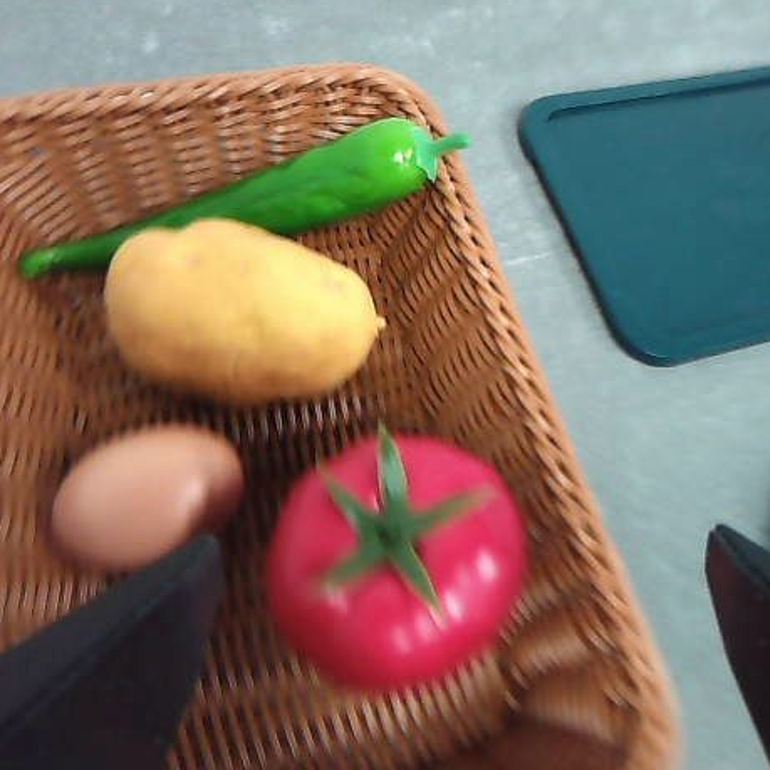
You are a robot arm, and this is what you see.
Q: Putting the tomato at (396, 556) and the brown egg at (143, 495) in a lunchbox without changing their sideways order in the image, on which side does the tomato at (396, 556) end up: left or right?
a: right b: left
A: a: right
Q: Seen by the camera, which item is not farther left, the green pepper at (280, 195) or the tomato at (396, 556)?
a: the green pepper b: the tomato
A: b: the tomato
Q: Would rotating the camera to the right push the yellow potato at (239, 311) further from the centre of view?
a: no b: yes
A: b: yes
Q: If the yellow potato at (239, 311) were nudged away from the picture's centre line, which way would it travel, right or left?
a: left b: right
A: a: left
